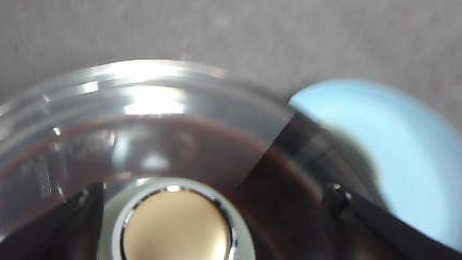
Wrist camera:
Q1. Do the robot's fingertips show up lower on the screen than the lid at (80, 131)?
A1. yes

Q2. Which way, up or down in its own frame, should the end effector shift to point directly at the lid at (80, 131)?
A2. down

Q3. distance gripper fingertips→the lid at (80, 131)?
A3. roughly 171mm

